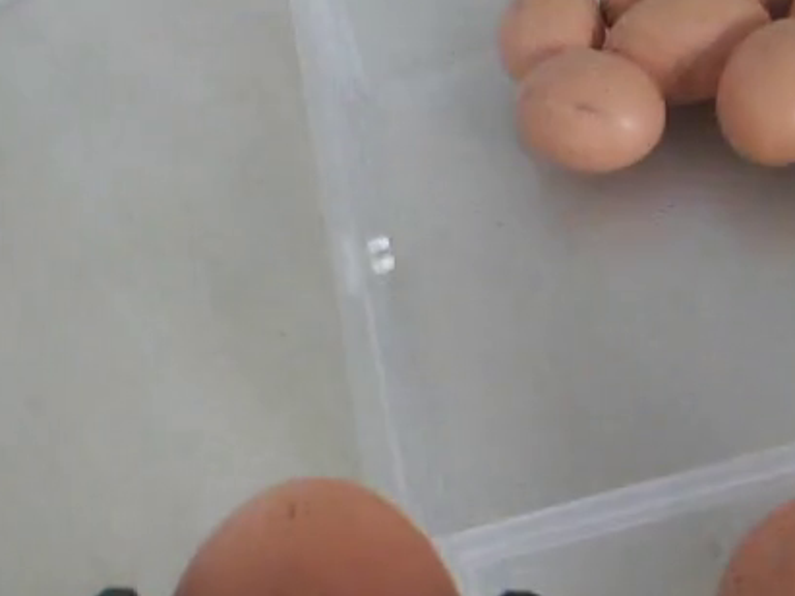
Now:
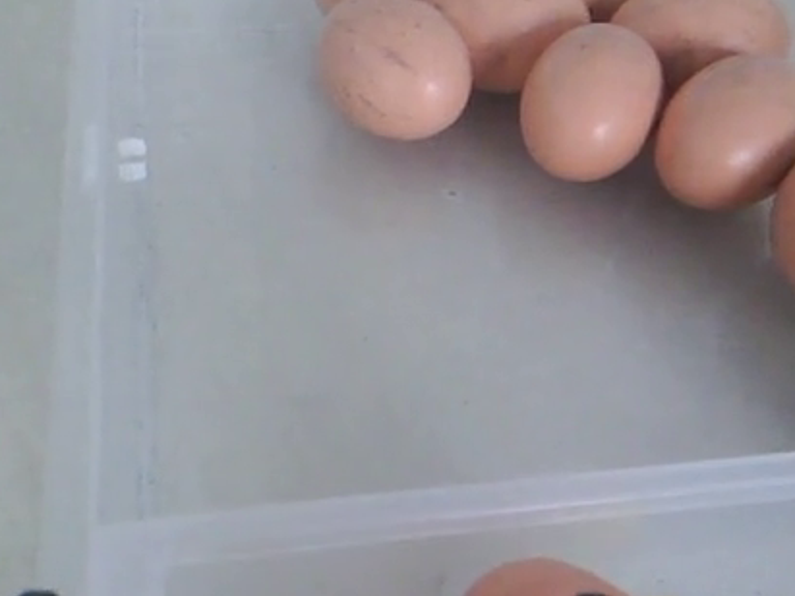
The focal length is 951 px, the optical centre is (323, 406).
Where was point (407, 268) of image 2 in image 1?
[641, 284]
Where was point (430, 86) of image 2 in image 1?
[625, 122]
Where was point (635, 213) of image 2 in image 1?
out of view
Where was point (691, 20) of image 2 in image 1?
out of view
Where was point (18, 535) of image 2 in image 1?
hidden
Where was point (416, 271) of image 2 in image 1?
[651, 286]
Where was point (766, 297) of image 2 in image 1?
out of view
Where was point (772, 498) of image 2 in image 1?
out of view
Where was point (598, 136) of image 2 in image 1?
out of view
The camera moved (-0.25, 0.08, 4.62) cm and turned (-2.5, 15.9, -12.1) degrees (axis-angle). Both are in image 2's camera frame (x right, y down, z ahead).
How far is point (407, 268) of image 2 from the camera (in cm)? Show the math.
Match in image 1: (641, 284)
Lens distortion: small
With the camera's turn undone = (641, 284) rotated by (2.5, -15.9, 12.1) degrees = (390, 289)
Parallax in y = 289 - 268 = 21 px
Pixels from centre = 289 - 406 = -117 px
Depth = (focal length × move down - pixels from centre × move ahead) / parallax = (951 × 0.08 - (-117) × 4.62) / 21 = (76.08 - (-540.54)) / 21 = 616.62 / 21 = 29.4 cm
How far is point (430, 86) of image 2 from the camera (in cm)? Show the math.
Match in image 1: (625, 122)
Lens distortion: small
With the camera's turn undone = (625, 122) rotated by (2.5, -15.9, 12.1) degrees = (409, 133)
Parallax in y = 133 - 86 = 47 px
Pixels from centre = 133 - 406 = -273 px
Depth = (focal length × move down - pixels from centre × move ahead) / parallax = (951 × 0.08 - (-273) × 4.62) / 47 = (76.08 - (-1261.26)) / 47 = 1337.34 / 47 = 28.5 cm
